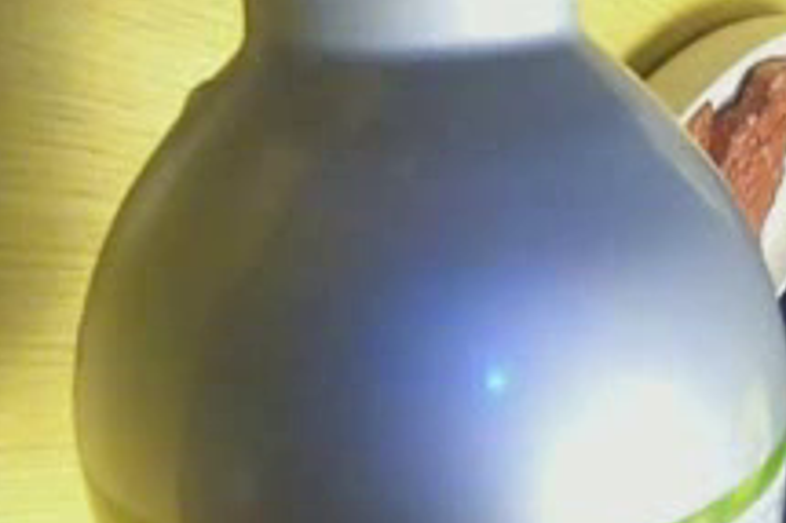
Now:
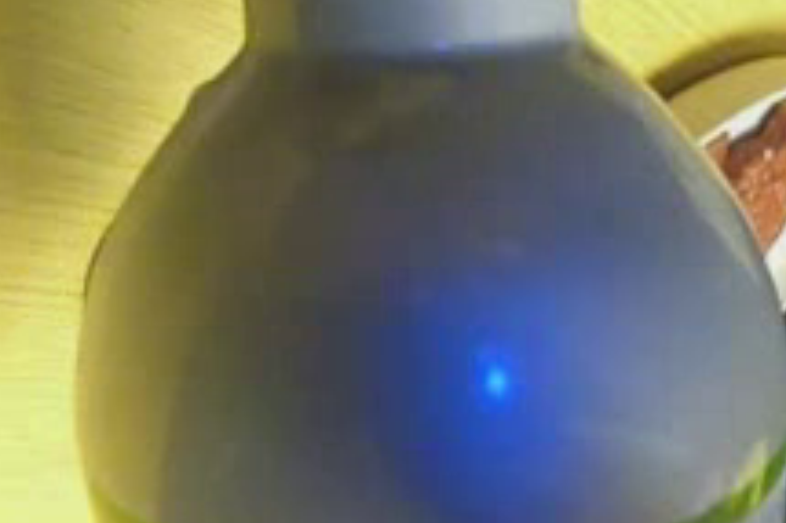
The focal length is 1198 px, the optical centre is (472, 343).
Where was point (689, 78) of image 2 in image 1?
[663, 53]
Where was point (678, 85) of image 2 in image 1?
[654, 63]
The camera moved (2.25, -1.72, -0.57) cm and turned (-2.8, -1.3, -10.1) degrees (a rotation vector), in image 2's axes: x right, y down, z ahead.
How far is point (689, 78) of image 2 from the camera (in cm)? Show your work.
Same point in image 1: (663, 53)
Lens distortion: too large to triangulate
Depth by eye: about 42.6 cm
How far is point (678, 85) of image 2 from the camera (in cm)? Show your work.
Same point in image 1: (654, 63)
Lens distortion: too large to triangulate
Depth by eye: about 42.6 cm
